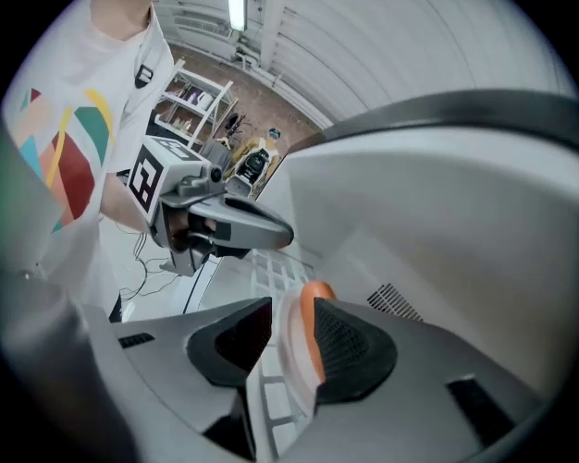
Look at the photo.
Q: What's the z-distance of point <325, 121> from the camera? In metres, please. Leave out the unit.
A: 1.998
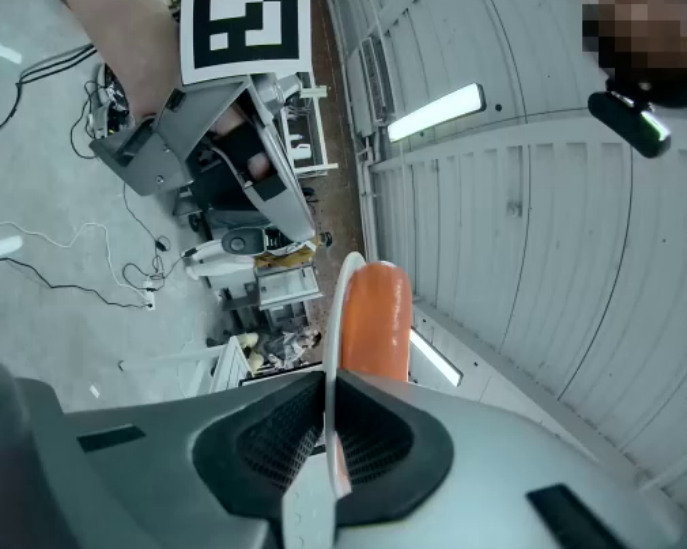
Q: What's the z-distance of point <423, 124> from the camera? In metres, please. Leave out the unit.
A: 1.531
